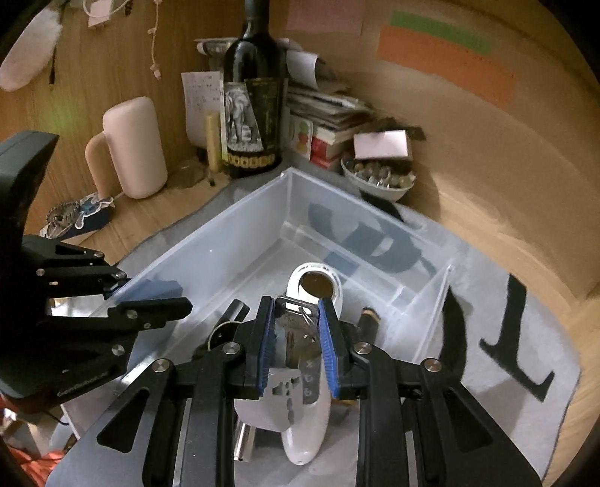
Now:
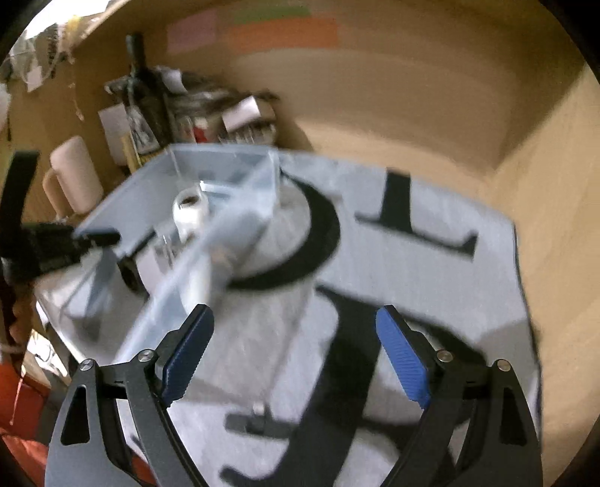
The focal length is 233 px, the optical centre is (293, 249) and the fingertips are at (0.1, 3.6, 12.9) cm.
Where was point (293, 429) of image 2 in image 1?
out of view
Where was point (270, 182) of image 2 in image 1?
[438, 293]
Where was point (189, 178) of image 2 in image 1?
[299, 218]
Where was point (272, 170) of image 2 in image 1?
[444, 276]
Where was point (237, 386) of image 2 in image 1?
out of view
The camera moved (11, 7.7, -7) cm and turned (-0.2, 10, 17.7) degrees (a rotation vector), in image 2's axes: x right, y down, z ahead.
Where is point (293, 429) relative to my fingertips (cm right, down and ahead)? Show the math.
Same point in image 1: out of view, so can't triangulate
Depth by eye ~ 12.6 cm
Right of the camera ~ 0.0 cm
Down from the camera ~ 12.6 cm
From the fingertips = (right, down, depth) - fingertips = (0.0, 12.6, 12.6) - (0.1, 3.6, 12.9) = (-0.1, 9.0, -0.3) cm
Between the fingers? no
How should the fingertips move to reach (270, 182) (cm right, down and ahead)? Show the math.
Same point in image 1: (438, 293)
Lens distortion: too large to triangulate
Depth by eye ~ 25.2 cm
Right of the camera ~ -2.6 cm
Down from the camera ~ -7.4 cm
From the fingertips = (right, down, depth) - fingertips = (-2.6, -7.4, 25.2) - (0.1, 3.6, 12.9) = (-2.7, -11.0, 12.3) cm
Between the fingers? no
